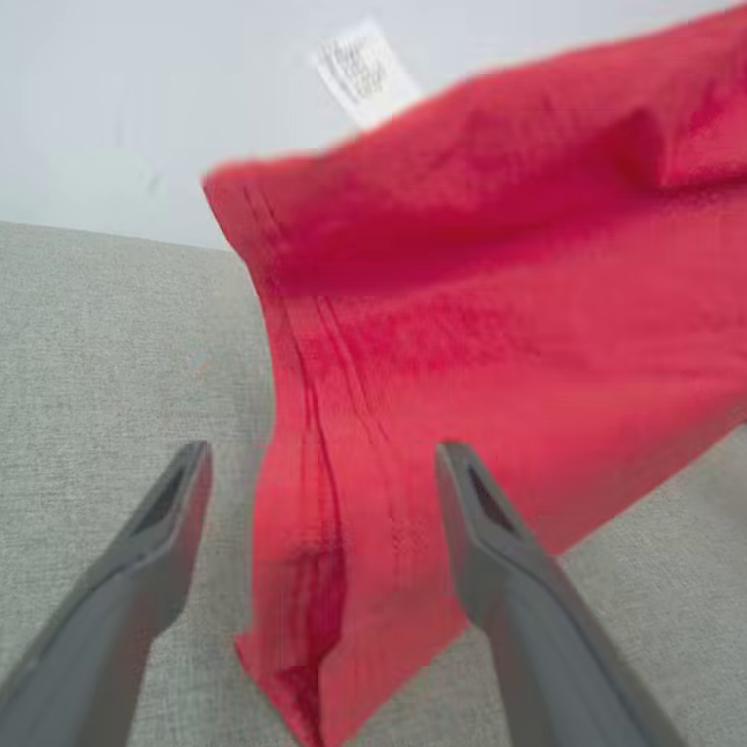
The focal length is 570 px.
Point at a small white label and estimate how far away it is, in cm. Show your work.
Location: (365, 72)
Edge pixels: (333, 97), (396, 54)
Apparent size = √((396 − 333)² + (97 − 54)²) = 76 px
Physical size ≈ 6.9 cm
Depth = focal length × physical size / apparent size = 570 × 6.9 / 76 = 51.8 cm
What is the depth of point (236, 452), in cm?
24.4
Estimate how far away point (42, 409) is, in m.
0.231
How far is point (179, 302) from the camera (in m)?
0.330
